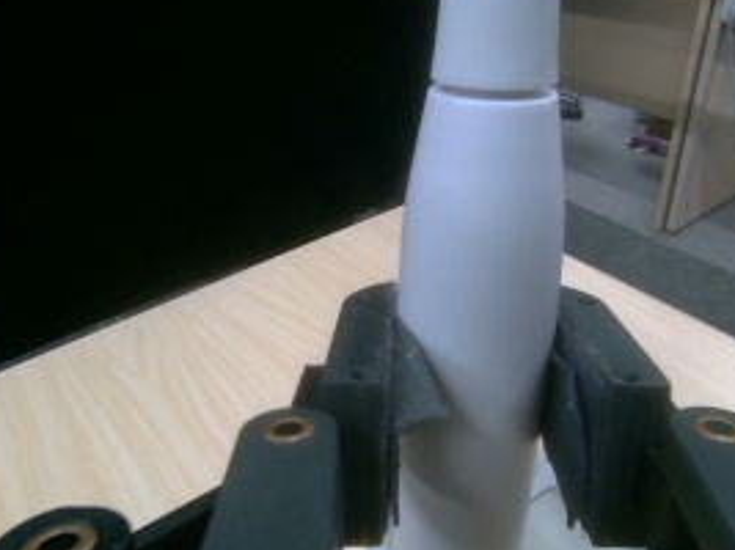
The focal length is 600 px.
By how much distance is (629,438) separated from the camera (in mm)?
70

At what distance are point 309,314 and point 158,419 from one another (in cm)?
13.9

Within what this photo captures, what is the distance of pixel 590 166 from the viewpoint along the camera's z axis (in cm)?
189.2

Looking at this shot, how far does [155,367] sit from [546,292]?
1.387 ft

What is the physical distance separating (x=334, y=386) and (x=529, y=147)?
39 millimetres

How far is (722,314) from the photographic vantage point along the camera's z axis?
1.329 metres

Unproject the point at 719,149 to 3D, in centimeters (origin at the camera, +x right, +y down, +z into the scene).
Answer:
(91.2, -32.5, 148.7)

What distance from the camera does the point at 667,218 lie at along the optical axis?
1533 mm

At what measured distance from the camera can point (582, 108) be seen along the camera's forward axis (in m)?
2.274

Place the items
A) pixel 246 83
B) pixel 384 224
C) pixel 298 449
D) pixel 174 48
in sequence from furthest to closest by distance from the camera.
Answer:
pixel 384 224, pixel 246 83, pixel 174 48, pixel 298 449

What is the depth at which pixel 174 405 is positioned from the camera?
1.390 feet

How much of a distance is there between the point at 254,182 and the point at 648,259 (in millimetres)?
1256

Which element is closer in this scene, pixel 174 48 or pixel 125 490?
pixel 125 490

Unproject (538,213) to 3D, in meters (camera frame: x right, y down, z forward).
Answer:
(0.023, -0.008, 0.078)

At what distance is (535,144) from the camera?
7.6 cm

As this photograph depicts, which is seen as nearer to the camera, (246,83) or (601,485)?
(601,485)

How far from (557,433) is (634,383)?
0.066 ft

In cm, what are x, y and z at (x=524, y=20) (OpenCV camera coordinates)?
(1.9, -3.1, 7.2)

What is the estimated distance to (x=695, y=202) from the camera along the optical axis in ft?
5.065

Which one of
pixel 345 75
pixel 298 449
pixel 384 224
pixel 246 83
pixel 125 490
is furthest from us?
pixel 384 224

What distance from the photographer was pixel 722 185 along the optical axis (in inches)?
62.16

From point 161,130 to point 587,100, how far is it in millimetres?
2209

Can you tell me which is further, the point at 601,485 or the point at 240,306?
the point at 240,306
